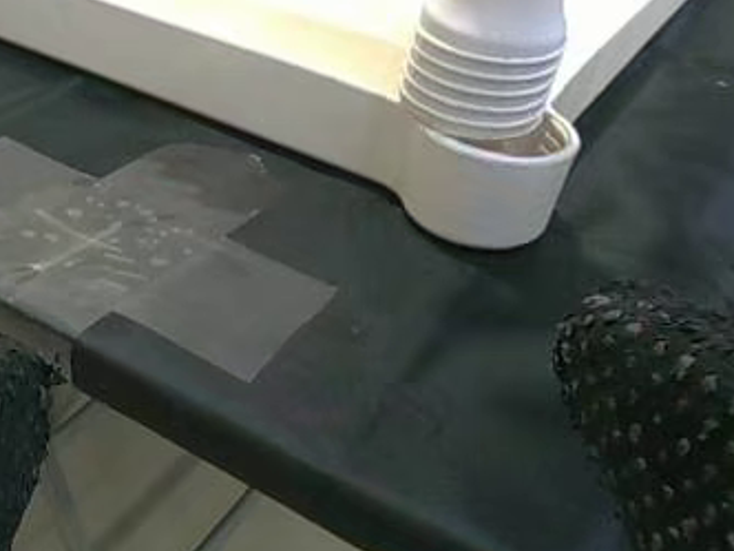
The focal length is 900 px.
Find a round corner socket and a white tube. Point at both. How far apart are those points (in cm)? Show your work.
Round corner socket: at (483, 195), depth ≈ 27.7 cm
White tube: at (489, 47), depth ≈ 27.3 cm
Gap in the image plane ≈ 4.5 cm
Depth gap = 27.7 - 27.3 = 0.4 cm
Distance = √(gap in the image plane² + depth gap²) = √(4.5² + 0.4²) = 4.5 cm
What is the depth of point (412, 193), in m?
0.29
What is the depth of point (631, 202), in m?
0.32
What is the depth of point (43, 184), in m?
0.30
